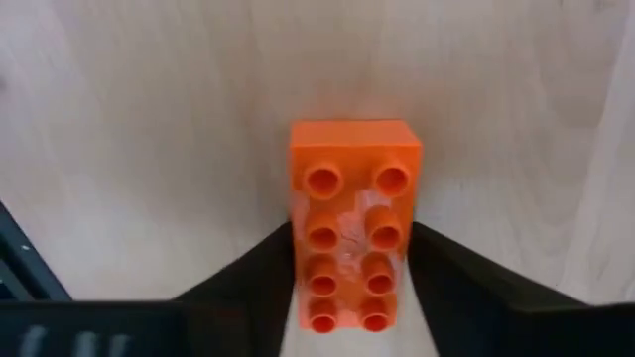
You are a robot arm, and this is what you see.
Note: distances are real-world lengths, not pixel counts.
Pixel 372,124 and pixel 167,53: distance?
58 millimeters
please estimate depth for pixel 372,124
90 millimeters
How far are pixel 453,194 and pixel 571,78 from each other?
46 millimeters
